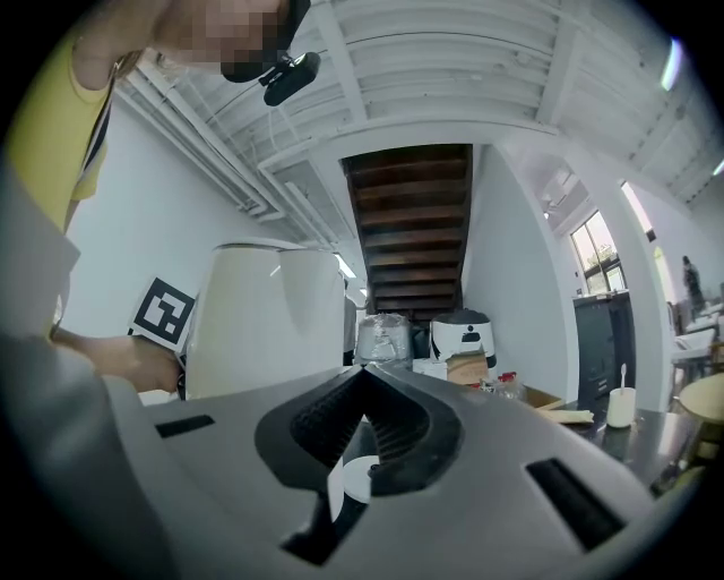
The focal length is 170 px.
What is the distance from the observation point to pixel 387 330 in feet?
5.320

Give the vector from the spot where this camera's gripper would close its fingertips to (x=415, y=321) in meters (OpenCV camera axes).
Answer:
(0.850, 0.522, 2.591)

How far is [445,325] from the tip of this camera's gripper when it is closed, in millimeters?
1581

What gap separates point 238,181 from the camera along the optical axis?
4.742ft

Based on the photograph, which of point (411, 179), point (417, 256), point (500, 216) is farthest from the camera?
point (417, 256)

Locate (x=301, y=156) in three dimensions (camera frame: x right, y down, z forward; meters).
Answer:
(-0.596, -1.227, 1.345)

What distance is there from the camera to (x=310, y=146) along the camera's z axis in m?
1.172

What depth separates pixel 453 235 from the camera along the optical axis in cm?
183.6

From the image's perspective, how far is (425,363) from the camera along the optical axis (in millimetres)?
1131

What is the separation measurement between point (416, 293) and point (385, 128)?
2069mm

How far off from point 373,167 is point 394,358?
1.894 metres

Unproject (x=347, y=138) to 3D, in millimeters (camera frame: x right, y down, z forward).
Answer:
(-138, -1244, 1179)

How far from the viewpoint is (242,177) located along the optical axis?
1.436m

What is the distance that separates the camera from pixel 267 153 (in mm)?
1453

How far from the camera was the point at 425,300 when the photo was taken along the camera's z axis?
8.662 feet

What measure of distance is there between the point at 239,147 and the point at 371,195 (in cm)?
159.1

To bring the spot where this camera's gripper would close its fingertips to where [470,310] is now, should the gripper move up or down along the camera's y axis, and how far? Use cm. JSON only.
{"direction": "down", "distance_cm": 18.0}

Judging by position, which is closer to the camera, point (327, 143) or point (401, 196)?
point (327, 143)

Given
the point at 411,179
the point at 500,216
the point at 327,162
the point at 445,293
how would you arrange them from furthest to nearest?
1. the point at 445,293
2. the point at 411,179
3. the point at 327,162
4. the point at 500,216

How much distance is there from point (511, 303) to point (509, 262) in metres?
0.327

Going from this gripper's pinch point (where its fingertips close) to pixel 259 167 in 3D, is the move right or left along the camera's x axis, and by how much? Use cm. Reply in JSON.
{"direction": "left", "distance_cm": 100.5}

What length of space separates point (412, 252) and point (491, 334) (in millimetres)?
1332

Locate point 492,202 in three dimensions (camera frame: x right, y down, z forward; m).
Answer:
(1.199, -0.782, 1.280)

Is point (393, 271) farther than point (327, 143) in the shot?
Yes

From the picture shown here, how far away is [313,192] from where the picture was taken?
2.047m

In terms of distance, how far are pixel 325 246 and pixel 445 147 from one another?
232.2 cm
